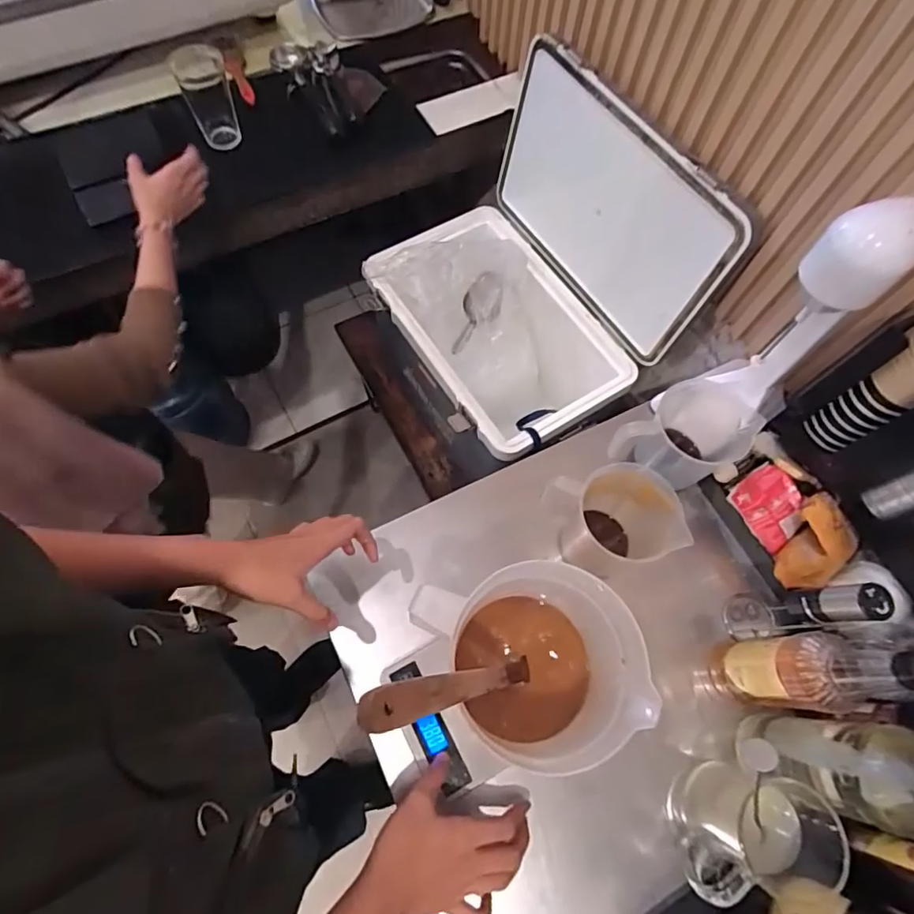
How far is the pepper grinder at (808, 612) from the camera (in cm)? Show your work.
Edges: (723, 618), (894, 602)
Physical size: about 19.3 cm
Size in pixels = sqrt((894 - 723)^2 + (618 - 602)^2) = 172 px
Focal length: about 520 px
Distance = focal length * physical size / size in pixels = 520 * 19.3 / 172 = 58.3 cm
